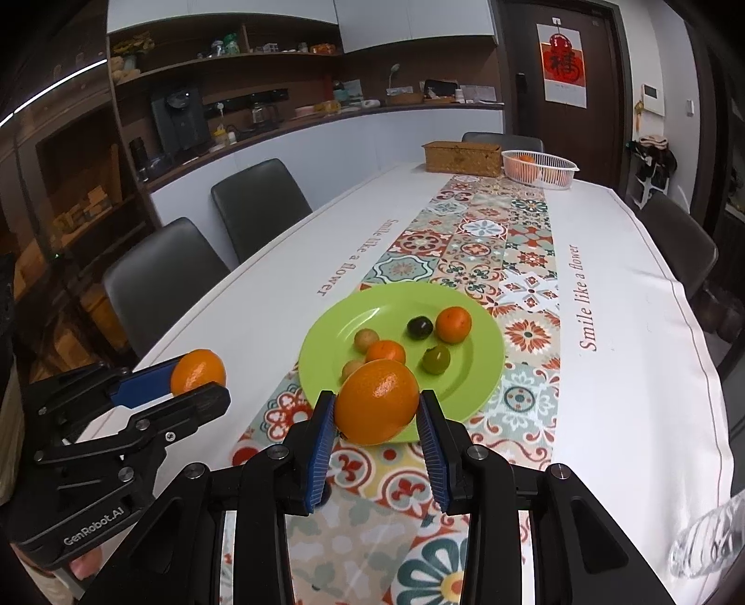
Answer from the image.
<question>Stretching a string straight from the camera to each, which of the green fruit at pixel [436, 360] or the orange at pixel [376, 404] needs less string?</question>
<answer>the orange</answer>
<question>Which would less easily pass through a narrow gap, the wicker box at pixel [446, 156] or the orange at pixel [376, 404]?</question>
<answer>the wicker box</answer>
